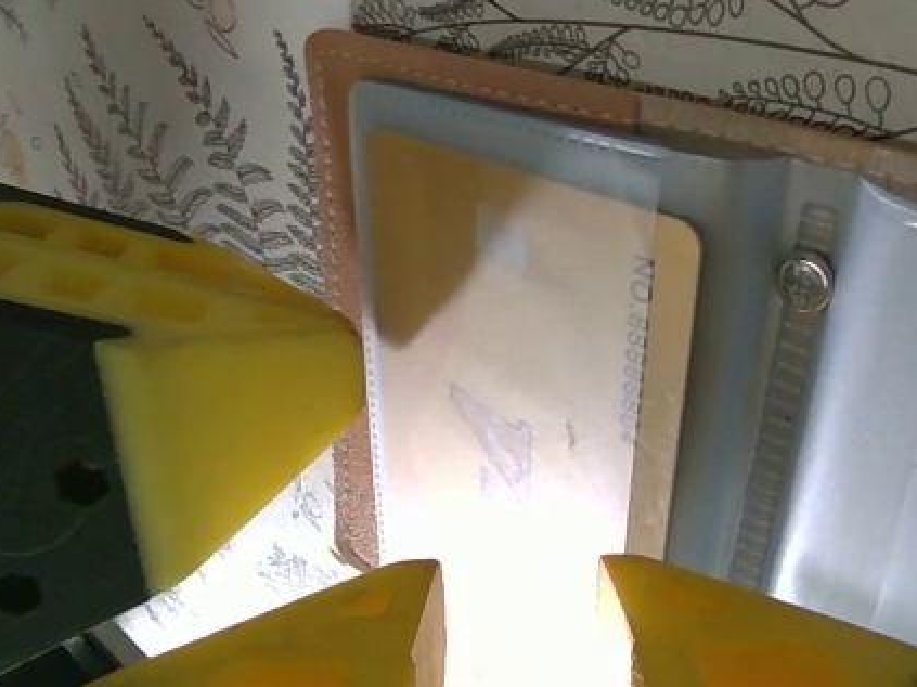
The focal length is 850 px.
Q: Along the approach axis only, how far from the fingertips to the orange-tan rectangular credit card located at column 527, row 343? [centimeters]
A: Roughly 3.1cm ahead of the tips.
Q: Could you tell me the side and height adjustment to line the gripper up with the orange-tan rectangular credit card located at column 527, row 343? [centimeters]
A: 0.1cm right and 1.4cm up.
